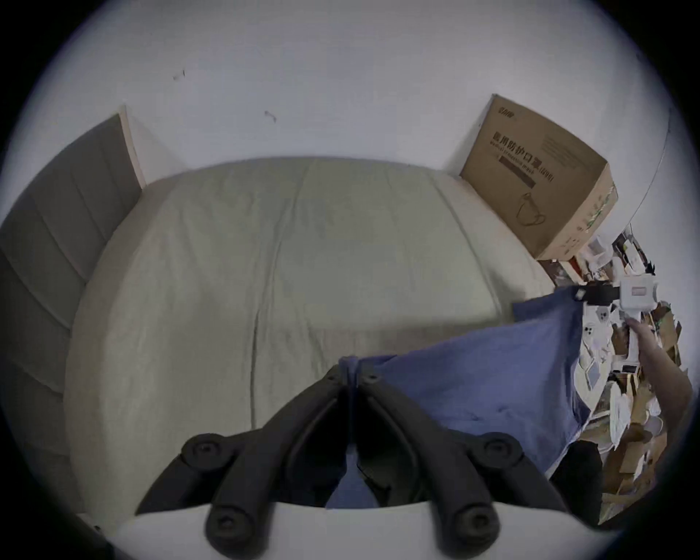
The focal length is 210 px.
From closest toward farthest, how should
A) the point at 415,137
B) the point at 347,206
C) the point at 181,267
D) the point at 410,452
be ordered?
the point at 410,452
the point at 181,267
the point at 347,206
the point at 415,137

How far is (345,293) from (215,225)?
351mm

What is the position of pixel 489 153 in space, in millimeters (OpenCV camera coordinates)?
(645, -596, 704)

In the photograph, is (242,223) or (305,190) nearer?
(242,223)

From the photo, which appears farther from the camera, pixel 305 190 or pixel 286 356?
pixel 305 190

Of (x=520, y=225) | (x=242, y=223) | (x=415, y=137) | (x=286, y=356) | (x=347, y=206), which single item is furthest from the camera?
(x=415, y=137)

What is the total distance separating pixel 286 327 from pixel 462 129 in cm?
107.1

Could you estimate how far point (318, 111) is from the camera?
571 millimetres

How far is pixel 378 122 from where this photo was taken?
0.65 m

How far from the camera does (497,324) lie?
0.37 meters

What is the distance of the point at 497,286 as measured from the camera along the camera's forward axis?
1.453 feet

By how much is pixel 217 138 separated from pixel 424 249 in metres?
0.80

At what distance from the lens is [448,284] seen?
16.33 inches

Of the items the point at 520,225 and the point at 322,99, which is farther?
the point at 520,225

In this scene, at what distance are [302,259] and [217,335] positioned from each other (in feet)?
0.68

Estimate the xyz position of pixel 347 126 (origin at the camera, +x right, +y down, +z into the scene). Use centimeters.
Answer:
(-1.1, -58.4, 64.3)

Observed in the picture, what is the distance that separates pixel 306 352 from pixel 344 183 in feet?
1.67

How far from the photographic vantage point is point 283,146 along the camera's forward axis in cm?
64.9

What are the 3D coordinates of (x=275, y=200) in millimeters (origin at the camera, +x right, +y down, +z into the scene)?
(-195, -211, 494)

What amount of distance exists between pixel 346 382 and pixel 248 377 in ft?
0.79

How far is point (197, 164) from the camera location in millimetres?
582

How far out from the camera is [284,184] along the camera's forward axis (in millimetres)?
546

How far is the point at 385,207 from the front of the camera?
545 millimetres
